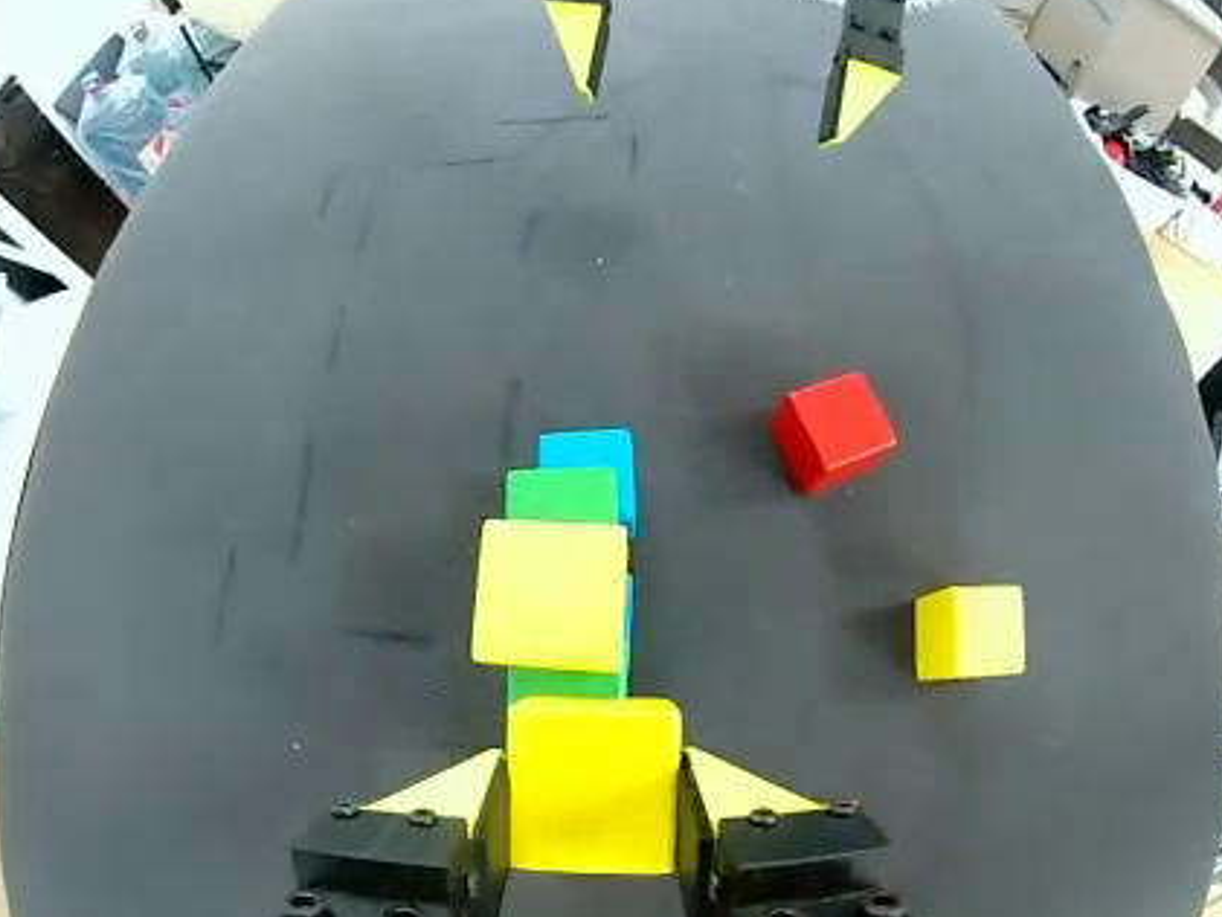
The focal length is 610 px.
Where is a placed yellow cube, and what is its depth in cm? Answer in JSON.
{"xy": [550, 599], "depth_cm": 12.3}
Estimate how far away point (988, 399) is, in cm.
22.2
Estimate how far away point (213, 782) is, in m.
0.202
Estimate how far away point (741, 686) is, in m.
0.202
